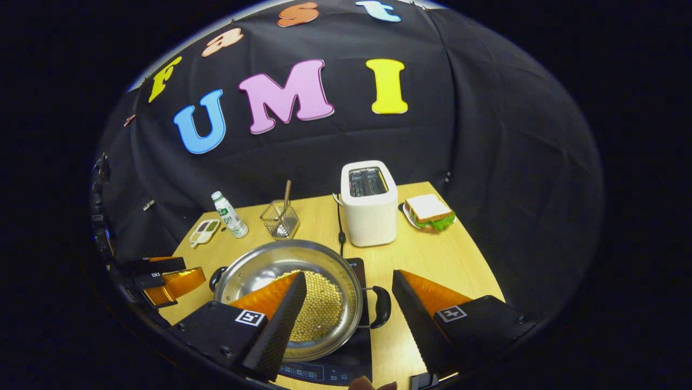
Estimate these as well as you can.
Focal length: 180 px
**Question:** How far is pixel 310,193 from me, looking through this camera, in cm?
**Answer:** Roughly 84.1cm.

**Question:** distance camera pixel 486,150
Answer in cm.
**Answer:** Roughly 58.2cm.

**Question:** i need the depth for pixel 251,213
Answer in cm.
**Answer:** The depth is 69.4cm.

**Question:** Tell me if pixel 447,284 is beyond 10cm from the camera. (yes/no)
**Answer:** Yes.

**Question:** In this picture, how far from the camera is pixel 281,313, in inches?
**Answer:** Somewhere near 3.0in.

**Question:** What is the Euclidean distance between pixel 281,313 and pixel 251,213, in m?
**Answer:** Just about 0.730m.

